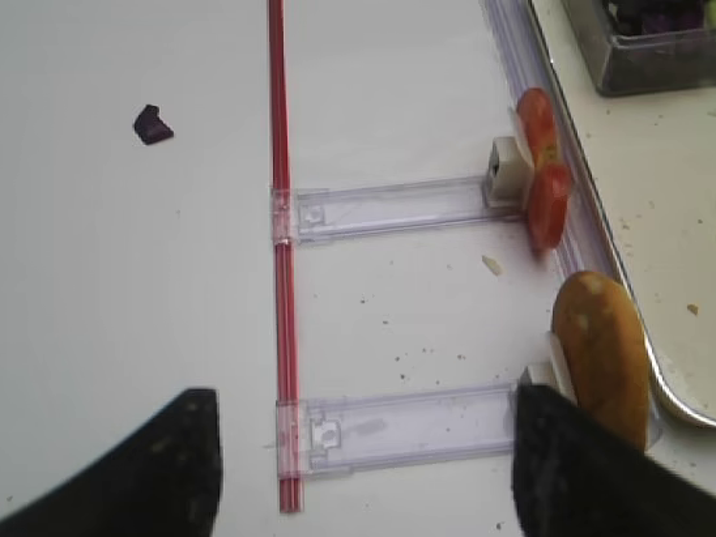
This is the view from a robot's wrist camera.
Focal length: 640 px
Ignoring sideways offset, the red strip seen at (285, 264) is ahead of the fingertips along the gripper's axis by 10.2 in.
Laterally, the red strip seen at (285, 264) lies away from the gripper tips by 1.8 in left.
